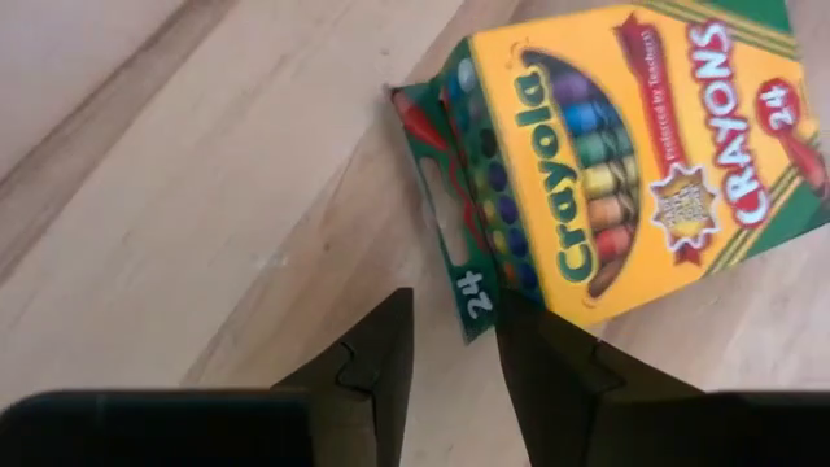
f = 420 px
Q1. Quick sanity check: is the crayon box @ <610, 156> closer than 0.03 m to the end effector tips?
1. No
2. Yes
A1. 1

